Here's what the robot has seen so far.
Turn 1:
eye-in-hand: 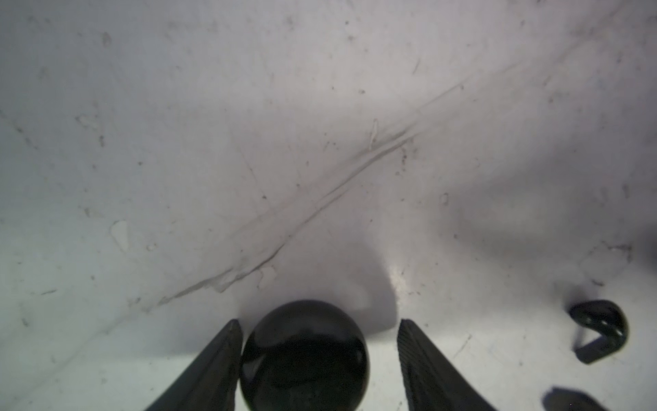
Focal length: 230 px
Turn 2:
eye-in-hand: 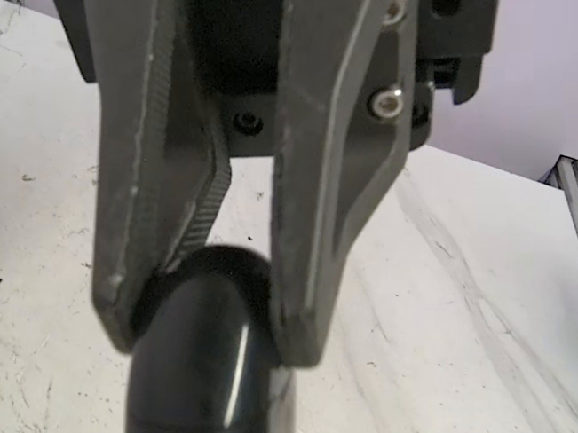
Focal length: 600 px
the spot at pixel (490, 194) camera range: 65.6 cm
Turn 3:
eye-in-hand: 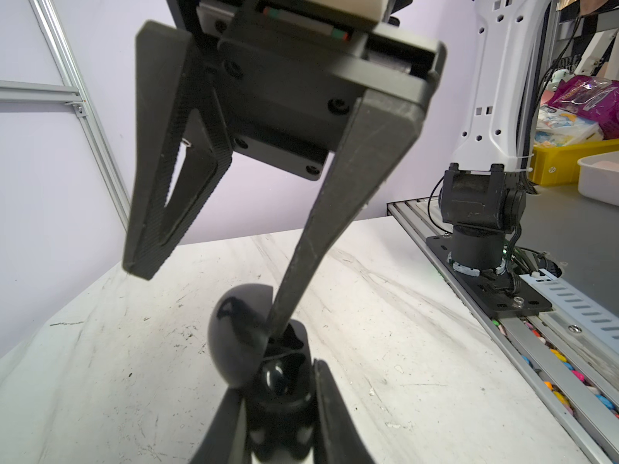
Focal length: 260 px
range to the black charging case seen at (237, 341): 8.0 cm
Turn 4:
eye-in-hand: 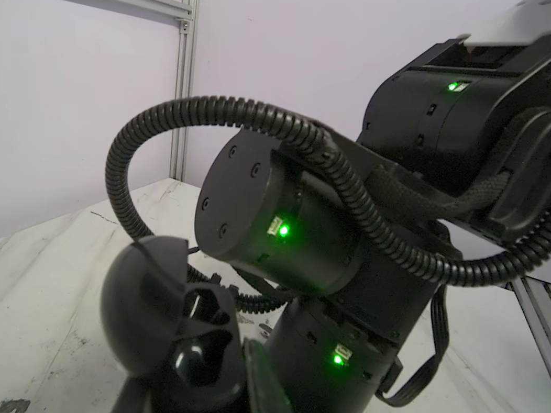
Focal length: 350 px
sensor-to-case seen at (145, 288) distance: 7.8 cm
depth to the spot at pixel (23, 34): 45.1 cm
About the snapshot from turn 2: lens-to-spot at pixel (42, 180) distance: 48.1 cm
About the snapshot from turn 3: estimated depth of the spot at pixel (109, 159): 64.8 cm
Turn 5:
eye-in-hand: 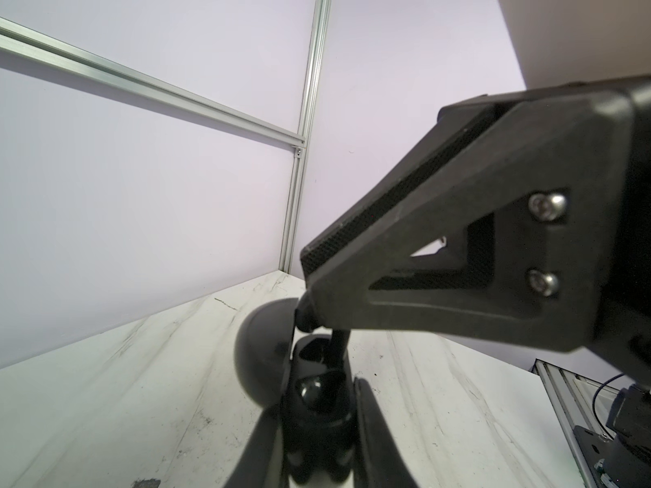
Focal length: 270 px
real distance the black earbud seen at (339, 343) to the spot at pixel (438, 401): 47.2 cm
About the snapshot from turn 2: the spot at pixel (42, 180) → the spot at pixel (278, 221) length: 44.6 cm
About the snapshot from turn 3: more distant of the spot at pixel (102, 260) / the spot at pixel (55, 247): The spot at pixel (102, 260)
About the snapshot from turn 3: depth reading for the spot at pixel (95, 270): 59.6 cm
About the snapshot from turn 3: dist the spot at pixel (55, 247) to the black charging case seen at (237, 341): 67.1 cm
